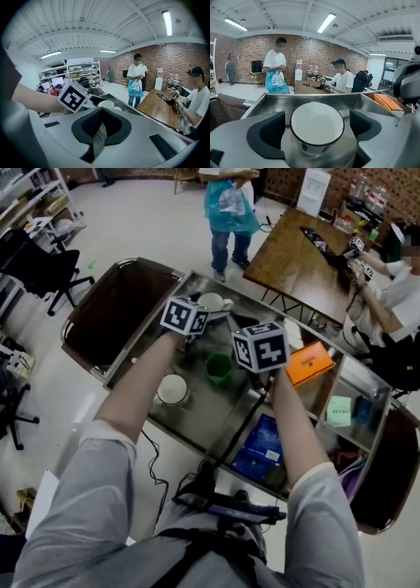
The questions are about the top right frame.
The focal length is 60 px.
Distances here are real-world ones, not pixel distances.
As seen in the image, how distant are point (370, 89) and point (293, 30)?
19.820ft

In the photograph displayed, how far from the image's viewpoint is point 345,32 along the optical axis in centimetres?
197.0

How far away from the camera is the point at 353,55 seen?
3.426m

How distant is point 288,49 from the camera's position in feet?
8.050

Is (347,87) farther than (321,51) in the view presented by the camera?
No

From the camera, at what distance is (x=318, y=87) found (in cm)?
119.7

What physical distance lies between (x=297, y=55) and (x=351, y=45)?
329.4 centimetres

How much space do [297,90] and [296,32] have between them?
9.231 ft

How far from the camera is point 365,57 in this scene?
378.2cm

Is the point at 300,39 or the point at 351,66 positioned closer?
the point at 300,39

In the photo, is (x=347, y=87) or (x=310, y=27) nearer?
(x=347, y=87)

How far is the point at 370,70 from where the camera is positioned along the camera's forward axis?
3.812m

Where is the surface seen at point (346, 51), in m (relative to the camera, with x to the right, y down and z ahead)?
(1.925, -1.980, 3.229)

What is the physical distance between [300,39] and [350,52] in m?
3.061

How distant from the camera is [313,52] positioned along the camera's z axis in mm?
2790

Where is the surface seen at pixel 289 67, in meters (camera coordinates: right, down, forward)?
(-1.213, -0.775, 2.712)

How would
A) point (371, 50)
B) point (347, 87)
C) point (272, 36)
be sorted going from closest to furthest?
point (347, 87)
point (272, 36)
point (371, 50)

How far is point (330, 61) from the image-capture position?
3.156 m

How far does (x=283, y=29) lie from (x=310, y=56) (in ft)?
6.120

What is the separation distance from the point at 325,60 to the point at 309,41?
123.6 centimetres

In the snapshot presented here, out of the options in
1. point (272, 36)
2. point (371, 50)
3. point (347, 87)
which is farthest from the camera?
point (371, 50)

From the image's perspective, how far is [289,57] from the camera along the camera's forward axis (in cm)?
258.2

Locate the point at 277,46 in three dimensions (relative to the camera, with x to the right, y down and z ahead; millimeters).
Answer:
(-617, -608, 829)
